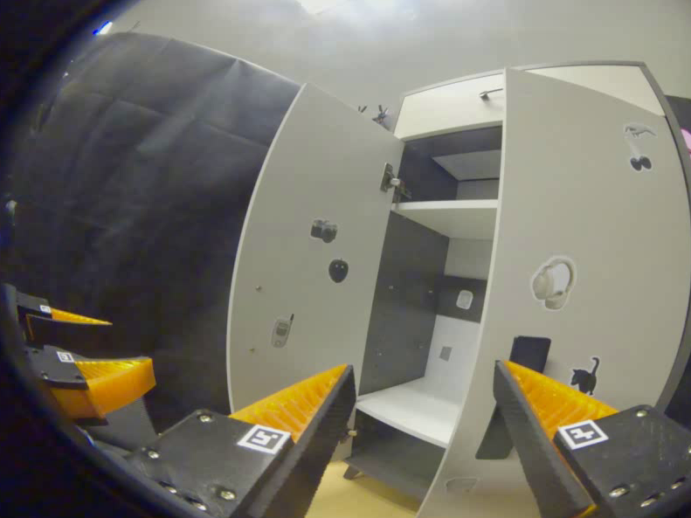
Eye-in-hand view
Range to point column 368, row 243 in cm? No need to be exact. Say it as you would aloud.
Forty-nine centimetres.
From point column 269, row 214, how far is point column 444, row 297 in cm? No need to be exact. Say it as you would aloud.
Fifty-one centimetres.
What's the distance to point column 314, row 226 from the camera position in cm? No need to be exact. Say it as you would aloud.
Forty-two centimetres.
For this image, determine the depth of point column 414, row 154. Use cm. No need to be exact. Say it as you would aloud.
Fifty-five centimetres.
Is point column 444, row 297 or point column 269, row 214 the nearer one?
Point column 269, row 214.
